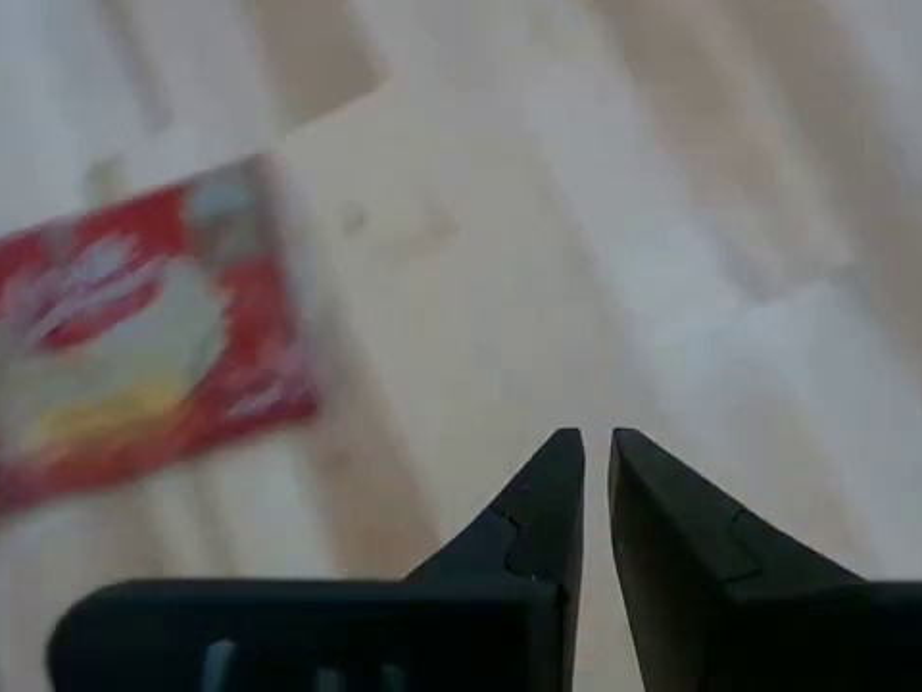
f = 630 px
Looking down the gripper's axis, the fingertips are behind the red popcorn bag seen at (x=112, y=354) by one hundred forty millimetres.
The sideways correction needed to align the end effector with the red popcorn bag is one hundred eighty-five millimetres to the left.
